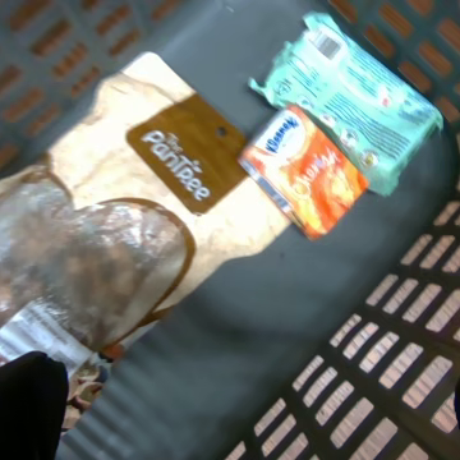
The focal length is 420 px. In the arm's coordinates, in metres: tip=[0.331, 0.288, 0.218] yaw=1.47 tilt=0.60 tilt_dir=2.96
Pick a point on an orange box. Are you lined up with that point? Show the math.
Orange box: pixel (299, 166)
Going straight down, the gripper lands at: (239, 319)
Error right in the image ~ 0.035 m
Error up in the image ~ 0.097 m
Image right, in the arm's axes = (cos(yaw), sin(yaw)) = (cos(1.47), sin(1.47)) = (0.101, 0.995)
Image up, in the arm's axes = (-sin(yaw), cos(yaw)) = (-0.995, 0.101)
Move = error right * image right + error up * image up = 0.035 * (0.101, 0.995) + 0.097 * (-0.995, 0.101) = (-0.093, 0.045) m
Target = tip + move = (0.331, 0.288) + (-0.093, 0.045) = (0.238, 0.333) m
Length of the move = sqrt((-0.093)**2 + 0.045**2) = 0.103 m
Lined up (within 0.02 m)? 0.103 >= 0.02, so no
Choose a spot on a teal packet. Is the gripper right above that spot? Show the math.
Teal packet: pixel (327, 77)
Going straight down, the gripper lands at: (239, 319)
Error right in the image ~ 0.056 m
Error up in the image ~ 0.162 m
Image right, in the arm's axes = (cos(yaw), sin(yaw)) = (cos(1.47), sin(1.47)) = (0.101, 0.995)
Image up, in the arm's axes = (-sin(yaw), cos(yaw)) = (-0.995, 0.101)
Move = error right * image right + error up * image up = 0.056 * (0.101, 0.995) + 0.162 * (-0.995, 0.101) = (-0.156, 0.072) m
Target = tip + move = (0.331, 0.288) + (-0.156, 0.072) = (0.175, 0.360) m
Length of the move = sqrt((-0.156)**2 + 0.072**2) = 0.172 m
Lined up (within 0.02 m)? 0.172 >= 0.02, so no
